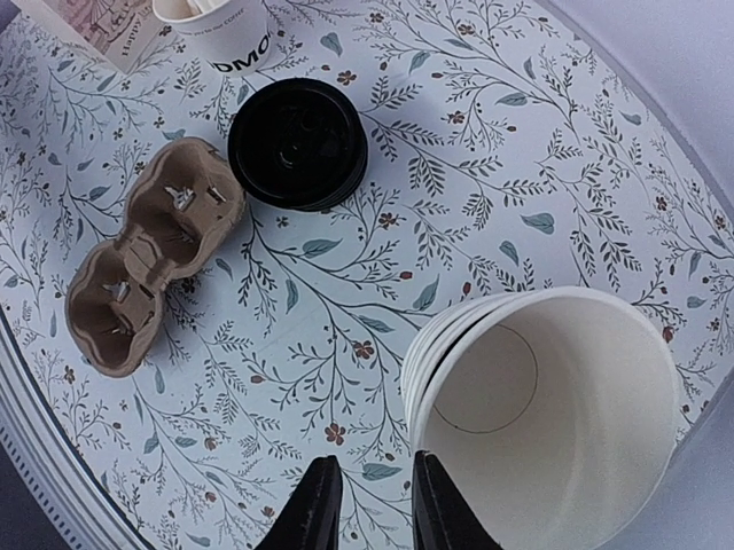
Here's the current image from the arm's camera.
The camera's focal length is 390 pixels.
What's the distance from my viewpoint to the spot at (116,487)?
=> 30.7 centimeters
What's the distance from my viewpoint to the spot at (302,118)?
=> 25.3 centimeters
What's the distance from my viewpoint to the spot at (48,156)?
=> 34.4 centimeters
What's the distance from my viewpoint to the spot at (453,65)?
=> 32.7 centimeters
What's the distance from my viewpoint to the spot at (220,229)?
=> 27.8 centimeters
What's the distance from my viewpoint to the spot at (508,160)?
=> 31.6 centimeters
